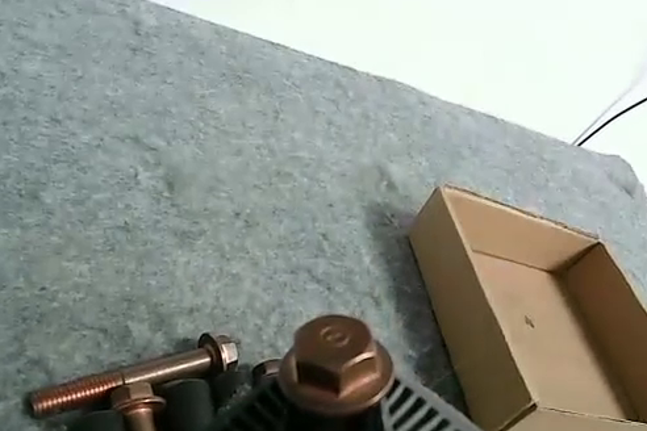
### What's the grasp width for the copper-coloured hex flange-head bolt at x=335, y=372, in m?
about 0.020 meters

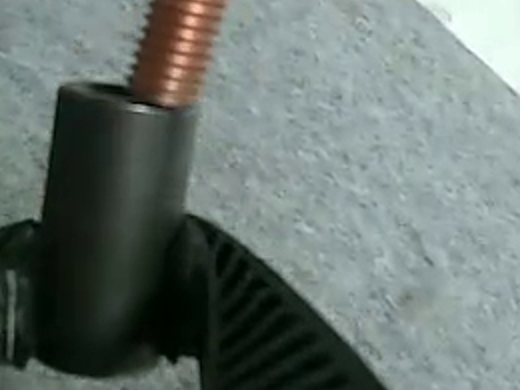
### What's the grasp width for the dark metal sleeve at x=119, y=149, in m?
about 0.017 meters

